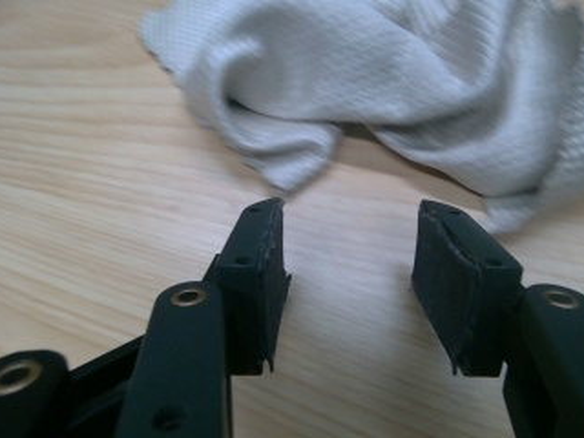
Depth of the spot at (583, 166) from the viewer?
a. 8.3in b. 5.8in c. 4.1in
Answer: c. 4.1in
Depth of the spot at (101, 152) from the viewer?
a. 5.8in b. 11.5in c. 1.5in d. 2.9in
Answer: a. 5.8in
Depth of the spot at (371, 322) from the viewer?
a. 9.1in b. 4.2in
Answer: b. 4.2in
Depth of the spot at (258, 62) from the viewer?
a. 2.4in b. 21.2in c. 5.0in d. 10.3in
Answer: c. 5.0in
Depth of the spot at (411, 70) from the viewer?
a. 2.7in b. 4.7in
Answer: b. 4.7in
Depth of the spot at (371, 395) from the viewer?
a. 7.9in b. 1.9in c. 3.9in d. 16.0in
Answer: c. 3.9in
